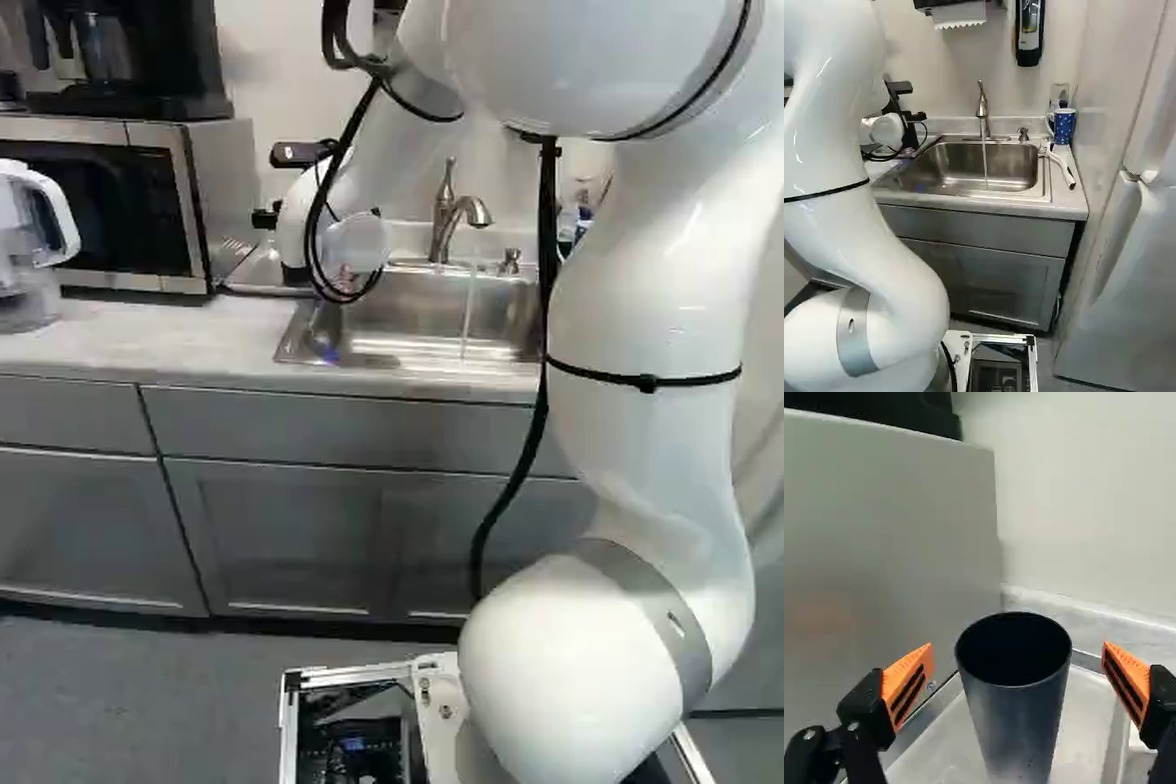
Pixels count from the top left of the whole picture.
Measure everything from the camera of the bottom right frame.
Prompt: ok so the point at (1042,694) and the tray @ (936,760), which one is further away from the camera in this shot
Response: tray @ (936,760)

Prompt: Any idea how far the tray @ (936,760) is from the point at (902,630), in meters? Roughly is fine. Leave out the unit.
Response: 0.16

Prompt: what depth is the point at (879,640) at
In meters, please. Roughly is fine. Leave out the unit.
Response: 0.22

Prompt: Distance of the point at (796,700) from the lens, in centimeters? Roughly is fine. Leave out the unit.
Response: 18

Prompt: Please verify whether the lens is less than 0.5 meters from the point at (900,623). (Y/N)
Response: Y

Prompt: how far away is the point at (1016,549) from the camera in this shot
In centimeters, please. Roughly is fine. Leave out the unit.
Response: 41

